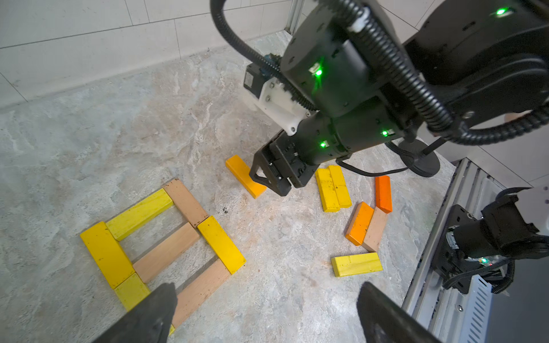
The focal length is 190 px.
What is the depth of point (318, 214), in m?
0.376
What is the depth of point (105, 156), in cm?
33.5
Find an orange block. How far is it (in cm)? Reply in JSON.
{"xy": [355, 235], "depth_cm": 36.1}
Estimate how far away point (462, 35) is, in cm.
12.4
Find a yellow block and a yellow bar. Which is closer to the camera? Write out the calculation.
Yellow block: pixel (153, 205), depth ~ 30.3 cm
Yellow bar: pixel (109, 256), depth ~ 25.9 cm
Comparison: 25.9 < 30.3
Closer to the camera: yellow bar
